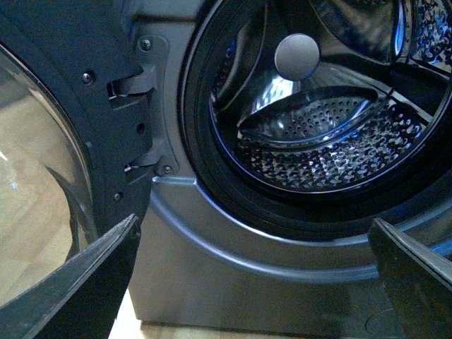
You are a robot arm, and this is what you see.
Please find the distance between the washing machine at (234, 282) and the gripper's fingertips. Use cm.
39.0 centimeters
